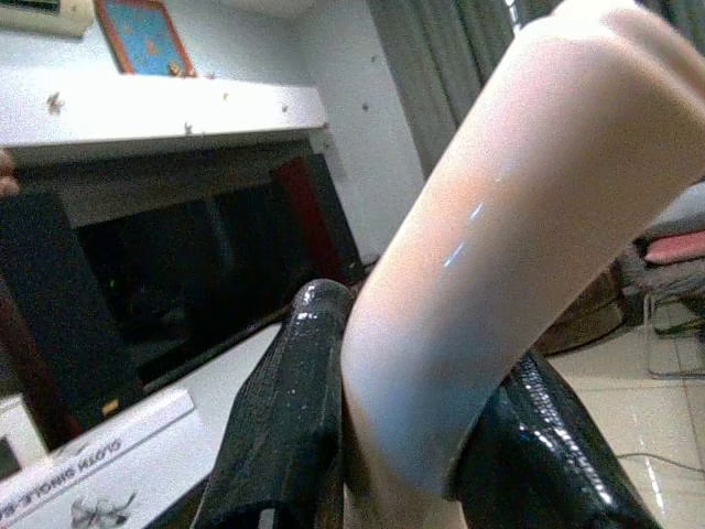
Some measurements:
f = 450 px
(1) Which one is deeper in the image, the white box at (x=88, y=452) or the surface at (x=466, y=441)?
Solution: the white box at (x=88, y=452)
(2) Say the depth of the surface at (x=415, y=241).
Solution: 6.2 cm
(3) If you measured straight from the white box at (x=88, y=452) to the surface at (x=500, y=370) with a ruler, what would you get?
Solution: 112.9 cm
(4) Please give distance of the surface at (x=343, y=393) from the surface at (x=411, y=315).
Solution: 1.7 cm
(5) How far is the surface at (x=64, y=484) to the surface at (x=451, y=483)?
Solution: 110.4 cm
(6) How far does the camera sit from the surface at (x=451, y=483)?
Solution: 6.7 cm
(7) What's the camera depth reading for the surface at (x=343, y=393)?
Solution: 6.7 cm
